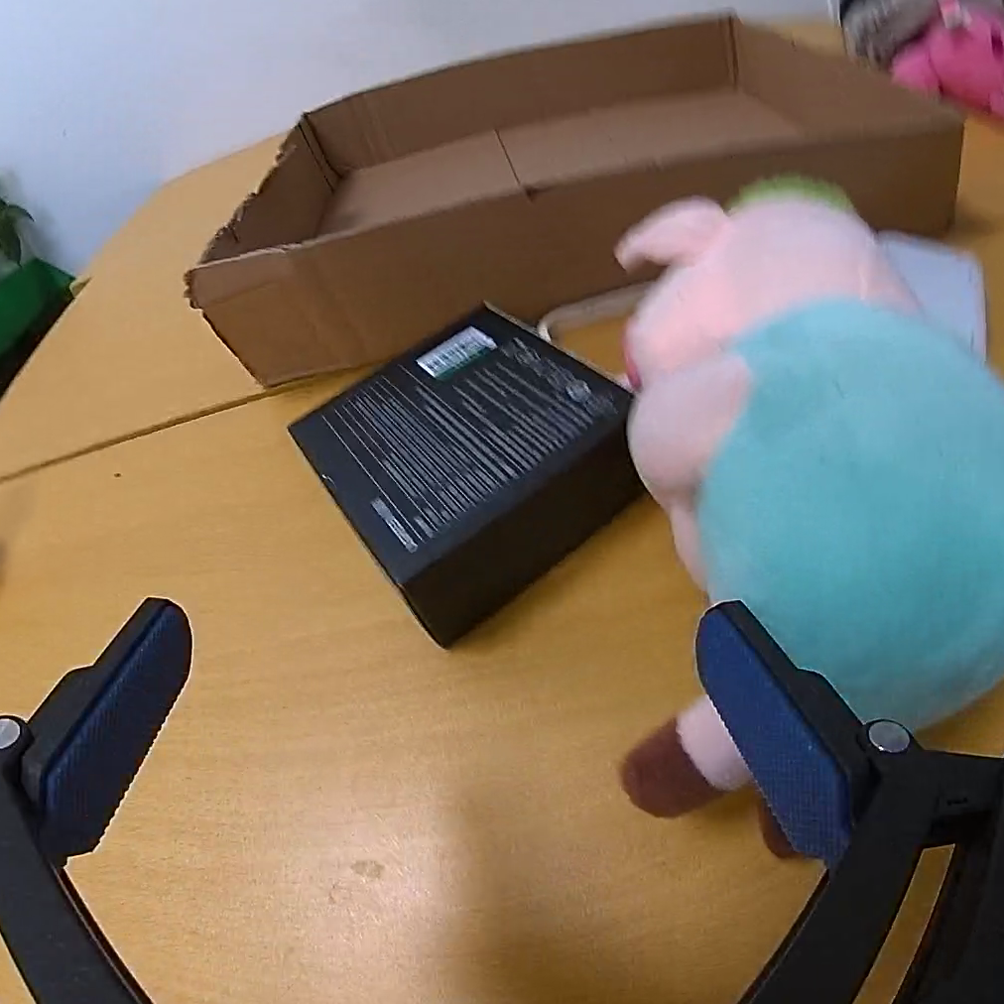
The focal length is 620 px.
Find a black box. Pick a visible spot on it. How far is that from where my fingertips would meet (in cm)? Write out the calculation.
Where the fingertips would meet: pixel (443, 584), depth ~ 13.1 cm
Black box: pixel (474, 457), depth ~ 19.7 cm
Forward = object depth - fingertip depth = 19.7 - 13.1 = 6.6 cm
Right of the fingertips ~ 1.0 cm
Down from the fingertips ~ -2.4 cm
Distance = sqrt(forward**2 + right**2 + down**2) = sqrt(6.6**2 + 1.0**2 + (-2.4)**2) = 7.1 cm
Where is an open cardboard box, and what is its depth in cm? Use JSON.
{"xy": [554, 209], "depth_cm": 24.8}
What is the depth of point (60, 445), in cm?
39.5
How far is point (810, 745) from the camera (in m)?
0.062
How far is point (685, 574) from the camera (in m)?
0.195
